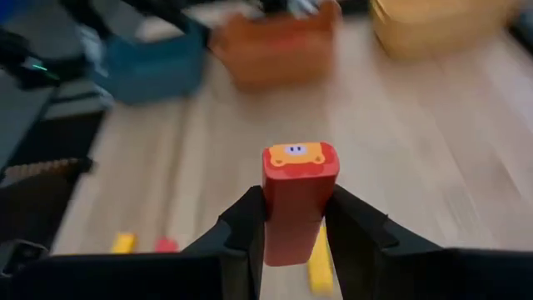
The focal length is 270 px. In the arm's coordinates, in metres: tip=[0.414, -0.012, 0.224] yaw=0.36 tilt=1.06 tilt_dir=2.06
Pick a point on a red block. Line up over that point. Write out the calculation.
Red block: pixel (301, 200)
Spot straight below the gripper: (294, 197)
Error right in the picture ≈ 0.004 m
Error up in the picture ≈ -0.009 m
Picture right, in the arm's axes = (cos(yaw), sin(yaw)) = (cos(0.36), sin(0.36)) = (0.936, 0.352)
Picture up, in the arm's axes = (-sin(yaw), cos(yaw)) = (-0.352, 0.936)
Move = error right · picture right + error up · picture up = 0.004 · (0.936, 0.352) + (-0.009) · (-0.352, 0.936) = (0.007, -0.007) m
New position = tip + move = (0.414, -0.012) + (0.007, -0.007) = (0.421, -0.019) m
Length of the move = √(0.007² + (-0.007)²) = 0.010 m
Lined up before moving (within 0.02 m)? 0.010 < 0.02, so yes
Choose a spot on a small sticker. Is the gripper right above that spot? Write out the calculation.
Small sticker: pixel (297, 156)
Spot straight below the gripper: (294, 197)
Error right in the picture ≈ 0.006 m
Error up in the picture ≈ 0.001 m
Picture right, in the arm's axes = (cos(yaw), sin(yaw)) = (cos(0.36), sin(0.36)) = (0.936, 0.352)
Picture up, in the arm's axes = (-sin(yaw), cos(yaw)) = (-0.352, 0.936)
Move = error right · picture right + error up · picture up = 0.006 · (0.936, 0.352) + 0.001 · (-0.352, 0.936) = (0.005, 0.003) m
New position = tip + move = (0.414, -0.012) + (0.005, 0.003) = (0.419, -0.009) m
Length of the move = √(0.005² + 0.003²) = 0.006 m
Lined up (within 0.02 m)? 0.006 < 0.02, so yes
